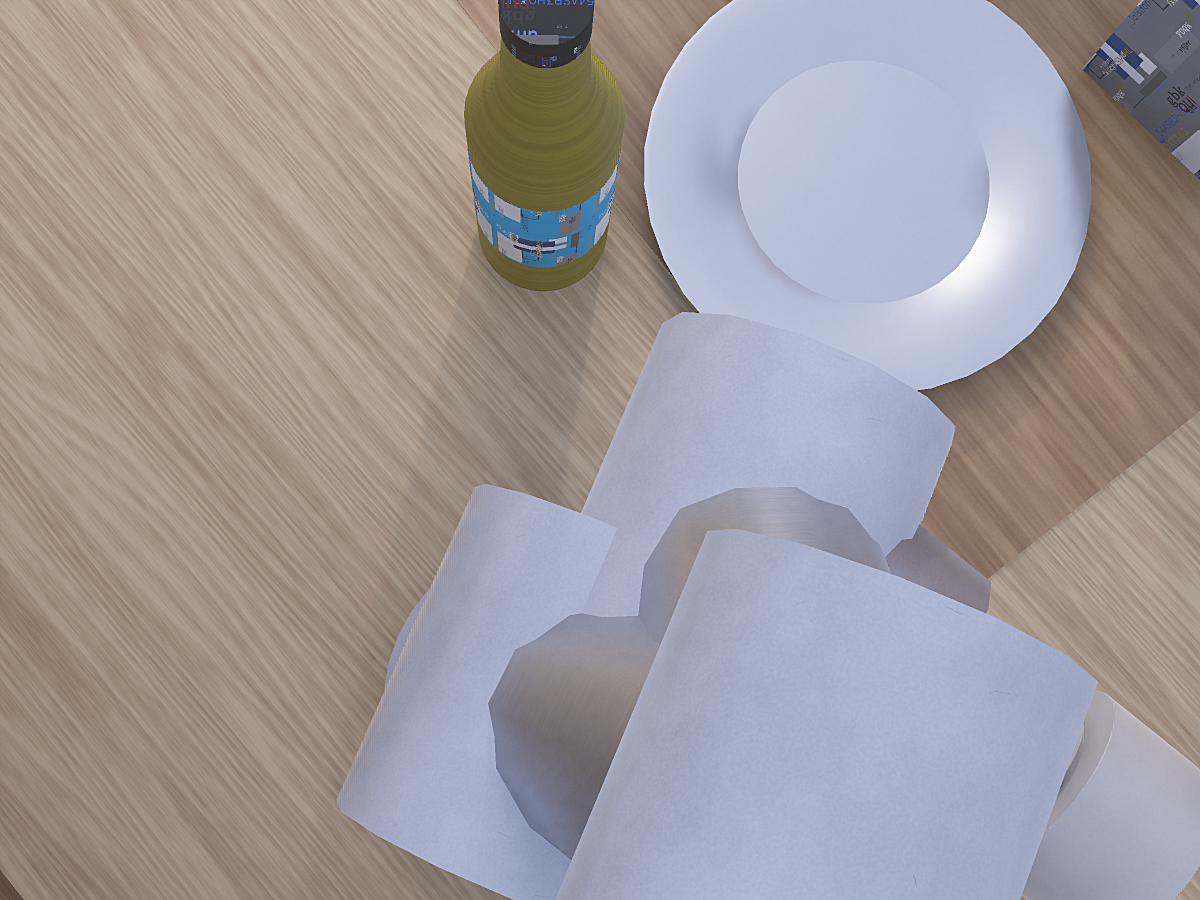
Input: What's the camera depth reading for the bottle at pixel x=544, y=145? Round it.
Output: 52 cm
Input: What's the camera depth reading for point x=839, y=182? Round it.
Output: 69 cm
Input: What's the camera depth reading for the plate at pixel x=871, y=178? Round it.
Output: 69 cm
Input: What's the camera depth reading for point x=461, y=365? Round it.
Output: 68 cm
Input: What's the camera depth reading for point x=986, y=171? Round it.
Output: 70 cm
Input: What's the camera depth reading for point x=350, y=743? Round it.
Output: 65 cm
